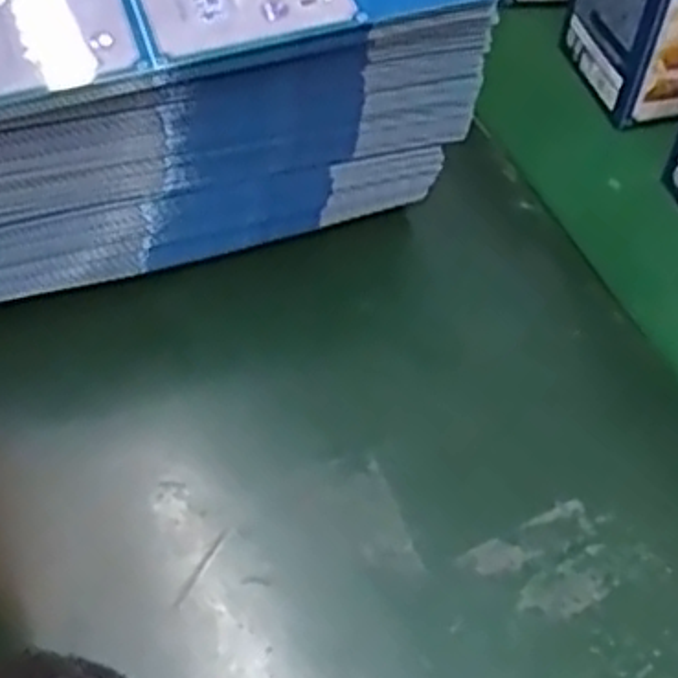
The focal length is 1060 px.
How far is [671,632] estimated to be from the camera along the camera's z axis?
0.41 meters

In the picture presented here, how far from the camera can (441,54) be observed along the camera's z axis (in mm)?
462

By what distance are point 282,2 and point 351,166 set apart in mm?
91

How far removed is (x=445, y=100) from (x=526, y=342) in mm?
116

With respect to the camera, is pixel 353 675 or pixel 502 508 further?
pixel 502 508

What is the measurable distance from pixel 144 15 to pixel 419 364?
0.633 feet

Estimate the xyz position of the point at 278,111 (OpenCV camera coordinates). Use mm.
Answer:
(-26, -98, 454)

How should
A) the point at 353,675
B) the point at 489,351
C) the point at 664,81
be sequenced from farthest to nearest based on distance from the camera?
the point at 664,81 > the point at 489,351 > the point at 353,675

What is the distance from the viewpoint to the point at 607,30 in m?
0.57

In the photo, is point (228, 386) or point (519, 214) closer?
point (228, 386)

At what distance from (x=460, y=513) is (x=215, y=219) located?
6.83 inches

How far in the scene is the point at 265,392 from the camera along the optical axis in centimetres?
46.8

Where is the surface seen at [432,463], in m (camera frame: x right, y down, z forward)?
(0.039, 0.053, 0.450)

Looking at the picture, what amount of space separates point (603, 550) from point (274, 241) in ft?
0.67

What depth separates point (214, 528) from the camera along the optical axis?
42.7 cm

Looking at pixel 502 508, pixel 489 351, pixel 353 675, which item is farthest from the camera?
pixel 489 351

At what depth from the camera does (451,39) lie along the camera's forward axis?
0.46 meters

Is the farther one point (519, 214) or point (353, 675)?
point (519, 214)

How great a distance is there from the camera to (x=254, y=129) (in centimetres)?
45.8

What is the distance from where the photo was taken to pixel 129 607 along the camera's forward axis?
407mm

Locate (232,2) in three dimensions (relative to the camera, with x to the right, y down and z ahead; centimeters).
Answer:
(-4.3, -13.7, 42.7)

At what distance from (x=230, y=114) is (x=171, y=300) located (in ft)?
0.31

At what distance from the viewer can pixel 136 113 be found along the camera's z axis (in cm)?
43.1
